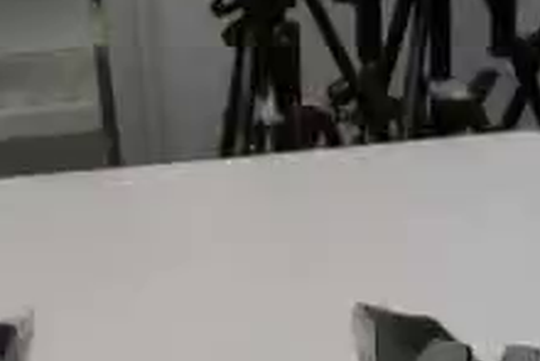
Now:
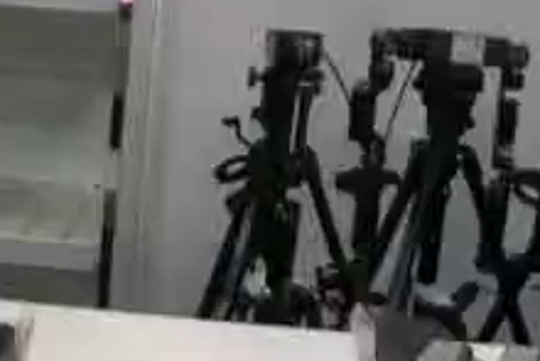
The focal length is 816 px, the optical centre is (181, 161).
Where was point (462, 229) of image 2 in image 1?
[471, 17]
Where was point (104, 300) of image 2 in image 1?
[115, 157]
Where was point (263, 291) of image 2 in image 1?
[276, 117]
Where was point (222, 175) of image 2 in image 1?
[217, 9]
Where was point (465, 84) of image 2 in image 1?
out of view
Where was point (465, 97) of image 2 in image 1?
out of view
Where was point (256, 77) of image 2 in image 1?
out of view
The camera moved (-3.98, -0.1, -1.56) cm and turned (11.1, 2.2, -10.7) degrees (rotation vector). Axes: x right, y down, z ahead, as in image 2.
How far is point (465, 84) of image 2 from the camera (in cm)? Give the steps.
Match in image 1: out of view, so can't triangulate
Depth by eye ~ 125.6 cm
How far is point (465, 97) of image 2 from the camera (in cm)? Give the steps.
Match in image 1: out of view, so can't triangulate
Depth by eye ~ 125.4 cm
